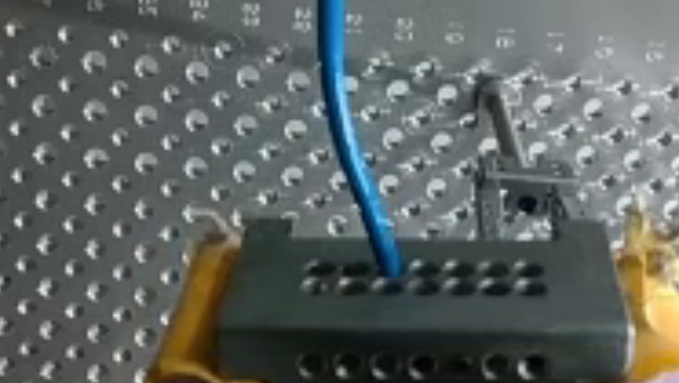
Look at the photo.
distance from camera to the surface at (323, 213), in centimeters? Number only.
45.7

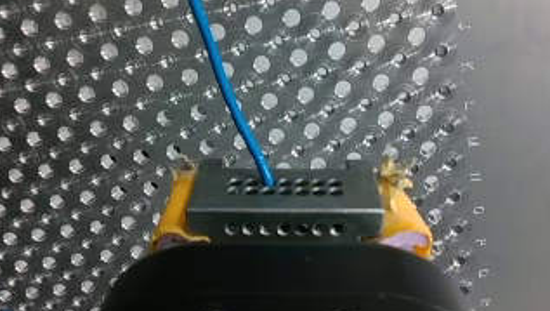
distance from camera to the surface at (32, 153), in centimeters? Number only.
30.9

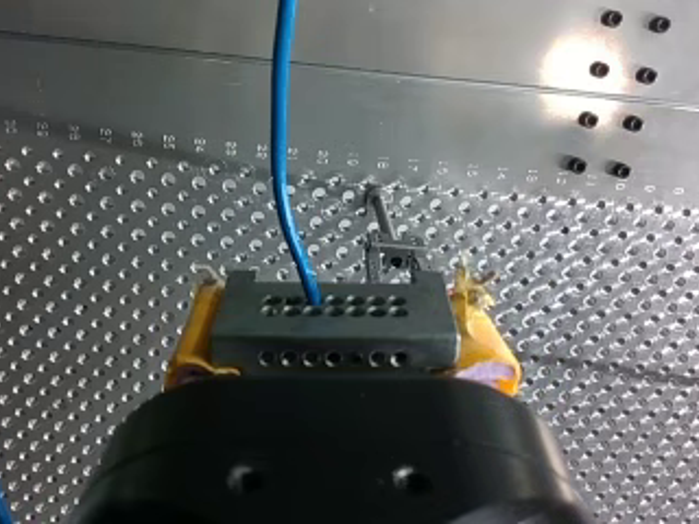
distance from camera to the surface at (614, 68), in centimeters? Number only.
41.9

